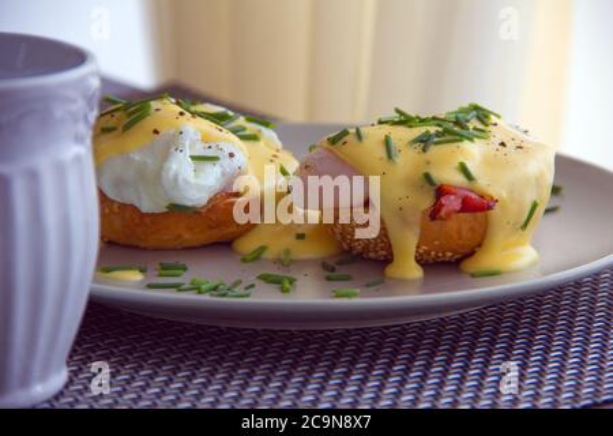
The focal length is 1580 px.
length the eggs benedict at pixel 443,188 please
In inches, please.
4

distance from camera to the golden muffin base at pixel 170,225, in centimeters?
74

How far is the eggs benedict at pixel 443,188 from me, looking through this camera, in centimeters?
70

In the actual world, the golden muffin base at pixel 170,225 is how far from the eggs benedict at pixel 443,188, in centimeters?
13

